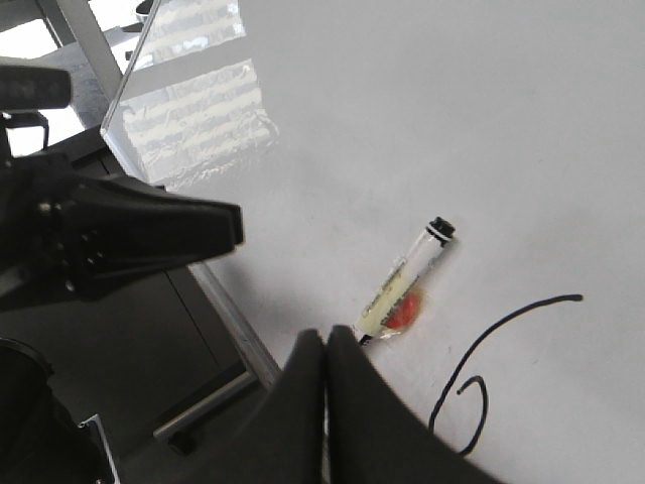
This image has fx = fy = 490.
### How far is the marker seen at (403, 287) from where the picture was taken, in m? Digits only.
0.284

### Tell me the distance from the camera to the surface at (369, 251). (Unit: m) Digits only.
0.338

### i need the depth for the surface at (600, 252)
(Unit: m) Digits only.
0.233

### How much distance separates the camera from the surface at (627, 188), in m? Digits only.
0.231

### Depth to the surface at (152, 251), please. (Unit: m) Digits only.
0.225

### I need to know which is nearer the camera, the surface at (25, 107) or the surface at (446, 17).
surface at (25, 107)

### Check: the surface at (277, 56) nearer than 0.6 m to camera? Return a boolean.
True

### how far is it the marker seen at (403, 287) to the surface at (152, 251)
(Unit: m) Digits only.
0.139

